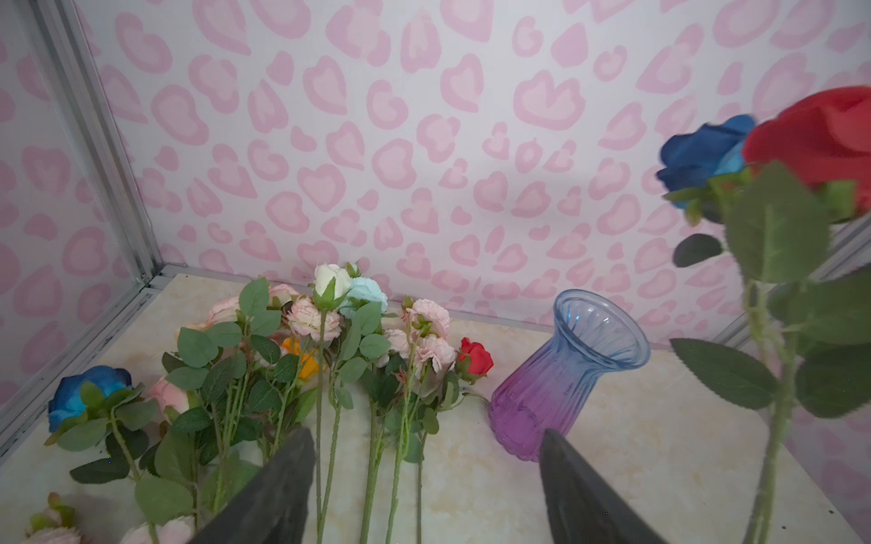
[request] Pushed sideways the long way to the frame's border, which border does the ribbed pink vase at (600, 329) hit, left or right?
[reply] Left
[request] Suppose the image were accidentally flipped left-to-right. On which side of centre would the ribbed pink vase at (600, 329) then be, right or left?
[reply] Left
